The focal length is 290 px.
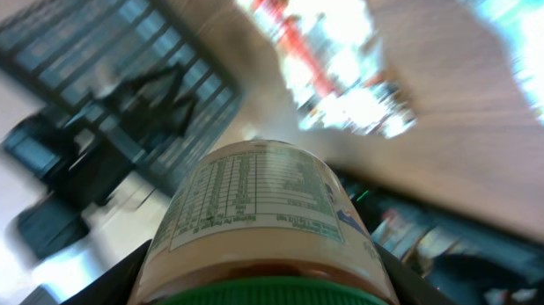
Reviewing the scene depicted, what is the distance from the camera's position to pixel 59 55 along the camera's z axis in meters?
0.43

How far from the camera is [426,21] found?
0.20m

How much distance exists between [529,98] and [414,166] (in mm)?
178

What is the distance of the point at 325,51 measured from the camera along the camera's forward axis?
25.7 centimetres

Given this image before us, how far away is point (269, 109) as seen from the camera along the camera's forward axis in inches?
23.13

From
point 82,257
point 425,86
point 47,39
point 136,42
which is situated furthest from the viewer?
point 136,42

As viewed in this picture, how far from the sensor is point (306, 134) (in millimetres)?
545

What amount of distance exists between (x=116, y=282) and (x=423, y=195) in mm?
419

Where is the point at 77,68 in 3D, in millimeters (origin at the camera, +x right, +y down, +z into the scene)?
(-310, -135, 446)

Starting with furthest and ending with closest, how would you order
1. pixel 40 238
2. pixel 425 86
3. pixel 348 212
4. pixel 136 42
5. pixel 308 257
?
pixel 136 42
pixel 40 238
pixel 425 86
pixel 348 212
pixel 308 257

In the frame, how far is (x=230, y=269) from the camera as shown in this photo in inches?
2.33

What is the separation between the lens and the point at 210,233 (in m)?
0.07

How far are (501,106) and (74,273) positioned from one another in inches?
18.83

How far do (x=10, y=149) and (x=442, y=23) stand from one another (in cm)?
46.4

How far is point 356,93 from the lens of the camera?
0.28m

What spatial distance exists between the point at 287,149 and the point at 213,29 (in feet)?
1.43

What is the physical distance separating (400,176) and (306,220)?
0.38 metres

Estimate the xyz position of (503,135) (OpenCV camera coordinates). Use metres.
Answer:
(0.181, -0.013, 0.224)

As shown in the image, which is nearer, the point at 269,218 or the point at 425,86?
the point at 269,218

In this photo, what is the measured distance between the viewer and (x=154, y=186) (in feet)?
1.69

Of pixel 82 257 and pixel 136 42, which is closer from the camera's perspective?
pixel 82 257

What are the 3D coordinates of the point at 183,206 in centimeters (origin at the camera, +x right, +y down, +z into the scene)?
(-2.5, 1.5, 8.0)

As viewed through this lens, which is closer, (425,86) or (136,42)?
(425,86)
